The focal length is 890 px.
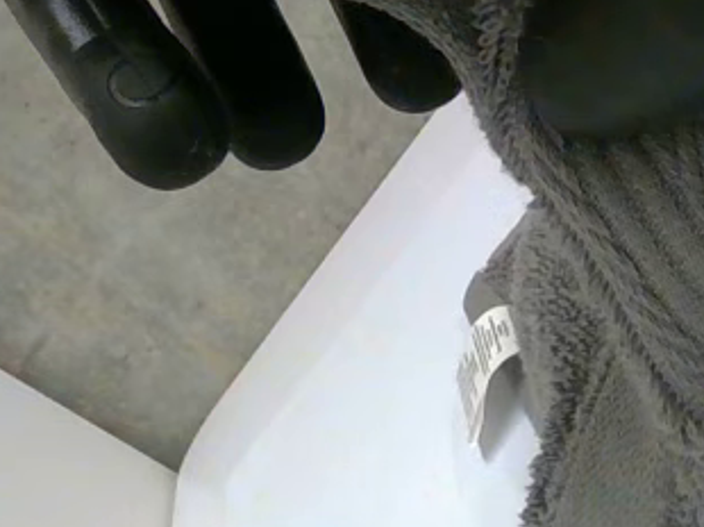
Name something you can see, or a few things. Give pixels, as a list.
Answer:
- white tag [487, 369]

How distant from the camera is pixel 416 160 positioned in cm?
63.4

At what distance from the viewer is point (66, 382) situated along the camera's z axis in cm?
69.7

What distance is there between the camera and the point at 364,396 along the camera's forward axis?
1.451 feet

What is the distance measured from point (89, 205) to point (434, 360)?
365 millimetres

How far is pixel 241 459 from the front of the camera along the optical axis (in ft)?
1.860

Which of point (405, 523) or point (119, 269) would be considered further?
point (119, 269)

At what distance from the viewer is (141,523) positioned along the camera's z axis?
616 mm

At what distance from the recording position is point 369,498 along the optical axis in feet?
1.218

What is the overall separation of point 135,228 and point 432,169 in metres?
0.233

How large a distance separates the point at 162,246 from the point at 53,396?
14.0 cm

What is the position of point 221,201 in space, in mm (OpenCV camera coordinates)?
(-97, -48, 677)

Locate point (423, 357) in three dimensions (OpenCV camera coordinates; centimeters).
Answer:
(3.3, 4.2, 40.4)

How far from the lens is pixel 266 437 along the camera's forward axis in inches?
21.42

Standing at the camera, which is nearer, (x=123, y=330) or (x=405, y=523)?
(x=405, y=523)

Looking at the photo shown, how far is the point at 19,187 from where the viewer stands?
0.655m

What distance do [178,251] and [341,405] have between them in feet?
0.872
